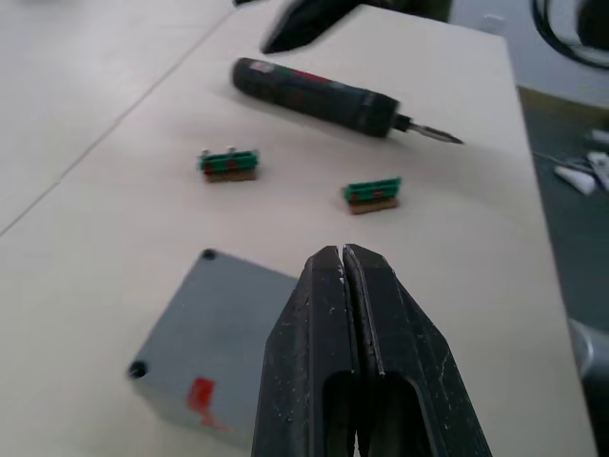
What distance separates point (270,347) from the camera? (Unit: cm)
Answer:
6.4
Which is farther out, point (442,149) or point (292,329)?
Answer:
point (442,149)
what depth is point (385,113) at
(Unit: cm)
Answer:
35.4
